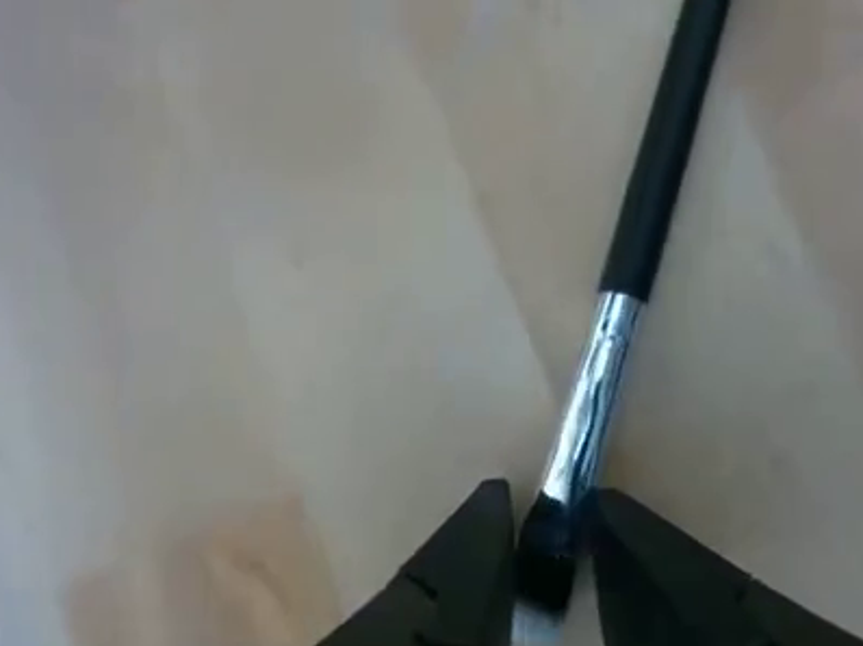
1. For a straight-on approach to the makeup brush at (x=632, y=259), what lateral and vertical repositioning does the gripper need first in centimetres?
About 0.5 cm to the right and 4.3 cm up.
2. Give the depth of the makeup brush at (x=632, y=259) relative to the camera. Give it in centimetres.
8.0 cm or so.
